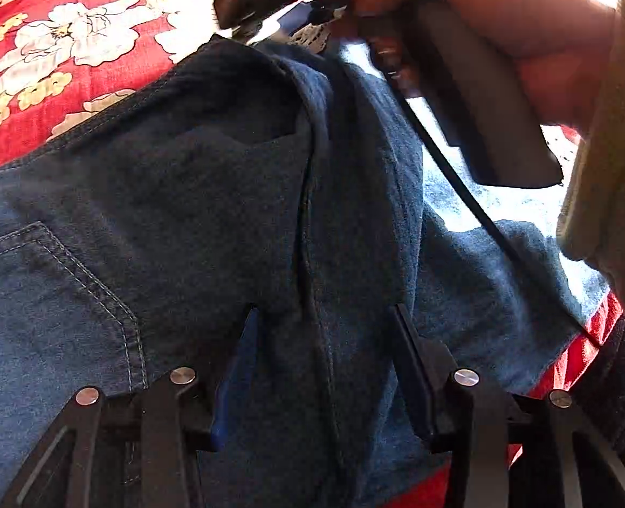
Question: Judging from the image, how far is the point at (274, 129) from the point at (56, 286)?
1. 4.3 inches
2. 0.9 inches
3. 0.4 inches
4. 1.9 inches
Answer: 1. 4.3 inches

Question: How much further from the lens than the point at (349, 469) is the point at (274, 129)?
1. 3.0 inches
2. 1.6 inches
3. 6.0 inches
4. 0.8 inches
Answer: 2. 1.6 inches

Question: What is the depth value of the point at (56, 286)?
1. 3.7 inches
2. 6.1 inches
3. 2.2 inches
4. 1.4 inches
Answer: 1. 3.7 inches

Question: Need the farther of the point at (465, 375) and the point at (127, 218) from the camera.
1. the point at (465, 375)
2. the point at (127, 218)
Answer: 2. the point at (127, 218)

